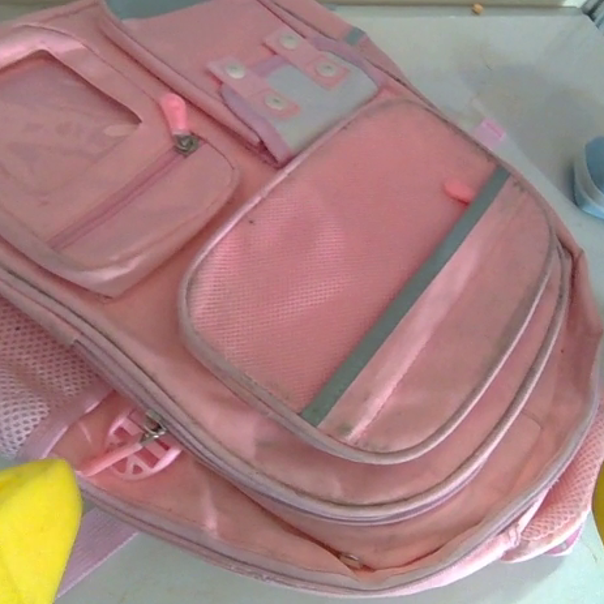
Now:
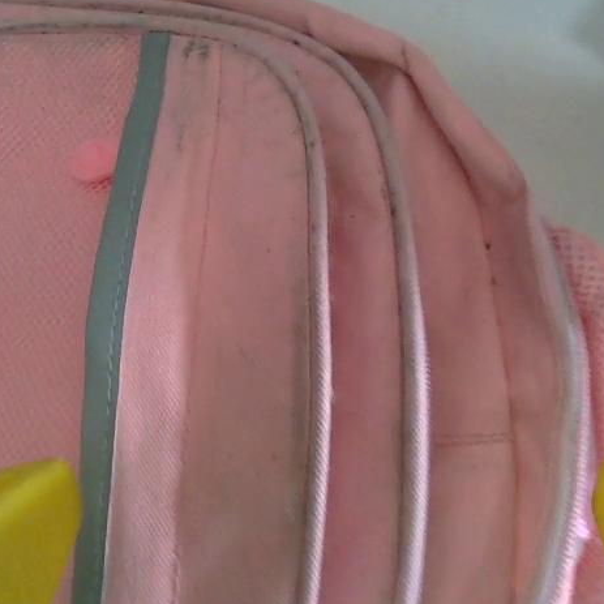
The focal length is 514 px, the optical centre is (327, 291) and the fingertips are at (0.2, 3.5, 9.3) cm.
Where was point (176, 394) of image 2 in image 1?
[458, 289]
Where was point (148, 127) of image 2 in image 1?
[491, 197]
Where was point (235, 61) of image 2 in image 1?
[532, 201]
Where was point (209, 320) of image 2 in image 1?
[484, 274]
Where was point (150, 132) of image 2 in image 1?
[491, 199]
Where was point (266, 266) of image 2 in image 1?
[518, 272]
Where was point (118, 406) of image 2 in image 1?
[436, 276]
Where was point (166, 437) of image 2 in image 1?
[446, 301]
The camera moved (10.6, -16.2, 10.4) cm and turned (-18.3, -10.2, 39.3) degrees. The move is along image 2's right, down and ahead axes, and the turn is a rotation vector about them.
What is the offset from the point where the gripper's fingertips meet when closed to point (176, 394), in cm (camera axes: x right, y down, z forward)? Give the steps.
Same point in image 1: (458, 289)
Lens distortion: small
Without the rotation = (458, 289) rotated by (18.3, 10.2, -39.3) degrees = (474, -5)
Shift in y = -5 - 394 = -399 px
Pixels from centre = -5 - 291 = -296 px
Depth = (focal length * move down - pixels from centre * move ahead) / shift = (514 * (-16.2) - (-296) * 10.4) / (-399) = (-8326.8 - (-3078.4)) / (-399) = -5248.4 / (-399) = 13.2 cm
Right of the camera = (x - centre x) * depth / focal length = (176 - 327) * 13.2 / 514 = -3.9 cm
Down from the camera = (y - centre y) * depth / focal length = (394 - 291) * 13.2 / 514 = 2.6 cm
From the fingertips = (right, down, depth) - fingertips = (-3.9, 2.6, 13.2) - (0.2, 3.5, 9.3) = (-4.1, -0.9, 3.9) cm
Is that point where the fingertips would close? no
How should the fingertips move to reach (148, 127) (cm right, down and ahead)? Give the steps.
Same point in image 1: (491, 197)
Lens distortion: small
Without the rotation = (491, 197) rotated by (18.3, 10.2, -39.3) degrees = (442, -133)
Shift in x = 442 - 148 = 294 px
Pixels from centre = 442 - 327 = 115 px
Depth = (focal length * move right - pixels from centre * move ahead) / shift = (514 * 10.6 - 115 * 10.4) / 294 = (5448.4 - 1196) / 294 = 4252.4 / 294 = 14.5 cm
Right of the camera = (x - centre x) * depth / focal length = (148 - 327) * 14.5 / 514 = -5.0 cm
Down from the camera = (y - centre y) * depth / focal length = (127 - 291) * 14.5 / 514 = -4.6 cm
From the fingertips = (right, down, depth) - fingertips = (-5.0, -4.6, 14.5) - (0.2, 3.5, 9.3) = (-5.2, -8.1, 5.2) cm
Is that point where the fingertips would close? no
